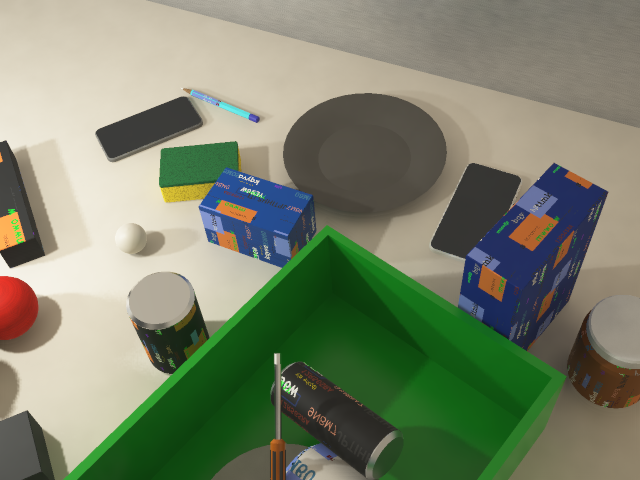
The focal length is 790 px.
<question>Tell me which of pixel (556,29) and the can at (167,319) is more distant from the lens.</question>
<answer>pixel (556,29)</answer>
<question>Which is closer: the ball at (130,238), pixel (405,45)?</question>
<answer>the ball at (130,238)</answer>
<question>Please report the distance between the lens and the sponge at (195,169). I need it in cm.</question>
<answer>105.3 cm</answer>
<question>Distance, pixel (61,467) to the ball at (130,238), in cm?</question>
<answer>28.8 cm</answer>
<question>How far from the camera would you say the box at (258,217) is, in cm?</question>
<answer>95.1 cm</answer>
<question>pixel (413,58) vs pixel (61,467), which is further away</question>
<answer>pixel (413,58)</answer>
